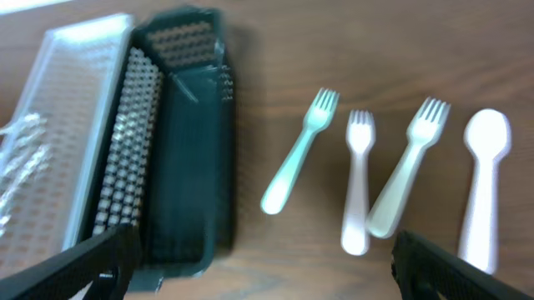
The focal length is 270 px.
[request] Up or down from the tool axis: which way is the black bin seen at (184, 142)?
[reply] down
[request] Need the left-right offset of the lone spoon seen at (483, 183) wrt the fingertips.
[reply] right by 0.208 m
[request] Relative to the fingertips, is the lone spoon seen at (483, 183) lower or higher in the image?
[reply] higher
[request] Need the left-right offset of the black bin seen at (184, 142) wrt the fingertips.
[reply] left by 0.104 m
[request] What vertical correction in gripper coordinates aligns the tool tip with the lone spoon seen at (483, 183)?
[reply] down by 0.066 m
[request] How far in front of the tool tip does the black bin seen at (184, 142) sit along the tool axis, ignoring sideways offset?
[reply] 0.245 m
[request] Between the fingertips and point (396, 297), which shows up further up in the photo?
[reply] the fingertips
